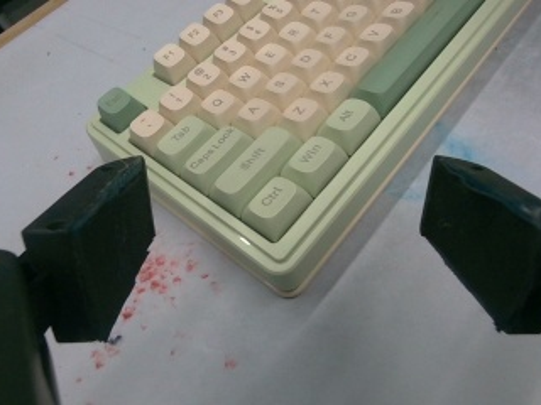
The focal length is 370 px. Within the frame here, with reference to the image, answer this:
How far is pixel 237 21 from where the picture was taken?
0.20m

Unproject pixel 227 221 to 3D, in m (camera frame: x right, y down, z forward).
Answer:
(-0.017, 0.007, 0.141)

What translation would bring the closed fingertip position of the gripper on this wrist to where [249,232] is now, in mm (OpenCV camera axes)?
(-12, 15, 29)

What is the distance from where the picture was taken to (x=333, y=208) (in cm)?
13.7

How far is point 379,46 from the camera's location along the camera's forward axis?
0.547 ft

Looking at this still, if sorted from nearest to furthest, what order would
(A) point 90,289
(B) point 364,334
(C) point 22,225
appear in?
(A) point 90,289, (B) point 364,334, (C) point 22,225

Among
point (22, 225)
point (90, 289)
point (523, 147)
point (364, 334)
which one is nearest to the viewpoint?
point (90, 289)

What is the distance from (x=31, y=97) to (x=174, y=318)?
0.24 m

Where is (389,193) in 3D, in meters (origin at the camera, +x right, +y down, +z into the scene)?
(0.051, -0.004, 0.157)

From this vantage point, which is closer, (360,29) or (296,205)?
(296,205)

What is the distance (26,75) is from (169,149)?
0.767 ft

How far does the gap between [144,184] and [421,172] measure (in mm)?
115

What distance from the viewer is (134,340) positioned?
0.488ft

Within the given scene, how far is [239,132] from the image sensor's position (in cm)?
15.7

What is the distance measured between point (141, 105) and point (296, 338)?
0.442 feet

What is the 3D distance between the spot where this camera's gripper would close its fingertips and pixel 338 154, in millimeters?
43

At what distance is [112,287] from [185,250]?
86 mm

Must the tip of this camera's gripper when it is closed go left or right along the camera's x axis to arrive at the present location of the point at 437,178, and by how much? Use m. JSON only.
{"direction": "right", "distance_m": 0.039}

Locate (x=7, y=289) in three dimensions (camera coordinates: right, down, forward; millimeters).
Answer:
(-45, 15, 62)

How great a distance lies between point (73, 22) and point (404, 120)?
1.094ft

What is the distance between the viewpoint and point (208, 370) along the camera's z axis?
135 millimetres

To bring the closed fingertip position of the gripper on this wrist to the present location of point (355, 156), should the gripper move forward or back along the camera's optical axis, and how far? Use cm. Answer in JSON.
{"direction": "forward", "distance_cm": 3.7}

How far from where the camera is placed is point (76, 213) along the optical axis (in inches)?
2.89

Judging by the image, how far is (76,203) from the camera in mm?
78

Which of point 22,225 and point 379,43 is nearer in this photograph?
point 379,43

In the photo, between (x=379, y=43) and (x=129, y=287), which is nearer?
(x=129, y=287)

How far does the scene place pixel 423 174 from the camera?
0.16 meters
